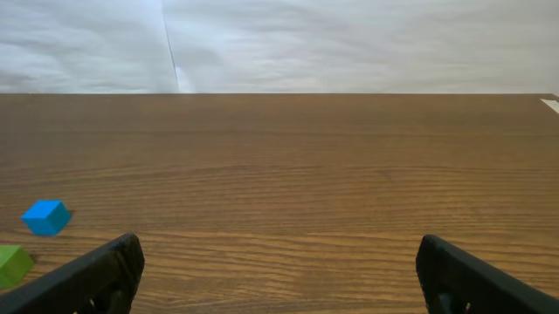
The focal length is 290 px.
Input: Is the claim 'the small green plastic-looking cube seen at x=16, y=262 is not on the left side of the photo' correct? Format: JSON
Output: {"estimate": "no"}
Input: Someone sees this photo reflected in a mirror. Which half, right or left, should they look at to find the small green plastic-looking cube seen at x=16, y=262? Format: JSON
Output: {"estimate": "right"}
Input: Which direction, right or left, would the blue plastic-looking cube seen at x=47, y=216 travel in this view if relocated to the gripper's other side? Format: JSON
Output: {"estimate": "right"}
